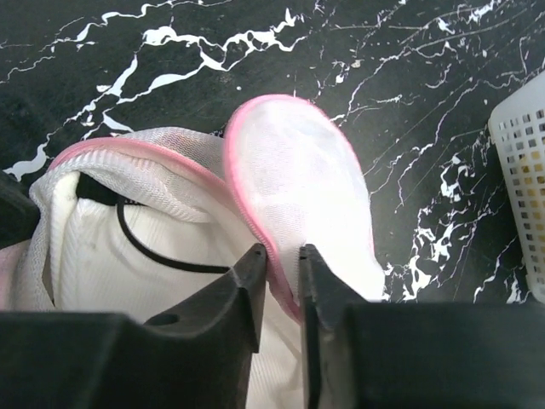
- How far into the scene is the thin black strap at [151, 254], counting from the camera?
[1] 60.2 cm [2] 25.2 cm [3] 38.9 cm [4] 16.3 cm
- [4]
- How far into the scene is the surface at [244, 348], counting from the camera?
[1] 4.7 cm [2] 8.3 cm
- [2]
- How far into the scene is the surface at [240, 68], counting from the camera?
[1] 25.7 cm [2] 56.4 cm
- [1]
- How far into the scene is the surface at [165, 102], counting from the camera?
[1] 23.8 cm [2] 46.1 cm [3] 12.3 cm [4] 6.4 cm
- [1]
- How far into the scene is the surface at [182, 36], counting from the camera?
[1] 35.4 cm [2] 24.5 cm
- [2]
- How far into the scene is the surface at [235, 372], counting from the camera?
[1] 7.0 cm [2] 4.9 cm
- [1]
